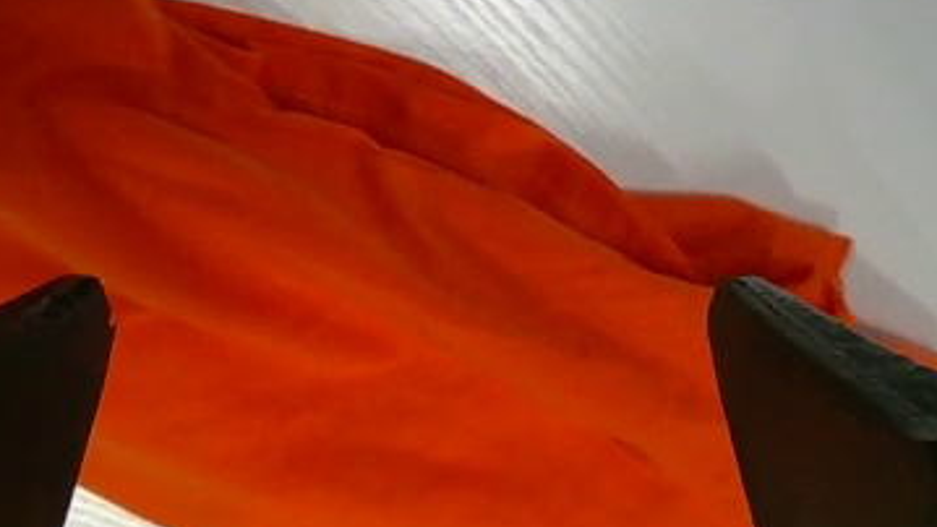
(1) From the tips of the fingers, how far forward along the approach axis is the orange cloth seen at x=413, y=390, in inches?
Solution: 1.8 inches.
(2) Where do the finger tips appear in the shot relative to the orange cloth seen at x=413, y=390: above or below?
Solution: Above.
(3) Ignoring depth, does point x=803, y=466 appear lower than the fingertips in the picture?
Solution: Yes.
